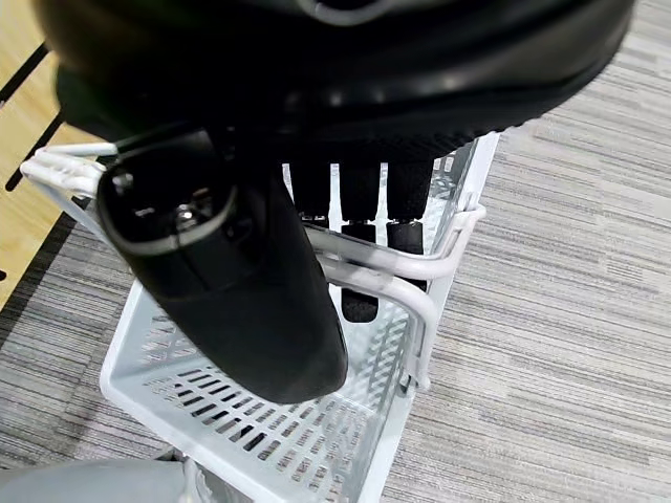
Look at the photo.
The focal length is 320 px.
The picture puts pixel (614,483) at a depth of 56 cm.
Pixel (549,296) lies at roughly 70 cm from the camera.
The z-distance from the camera to pixel (132,380) is 28 cm.
From pixel (549,296) to pixel (614,483) it is 36 cm.
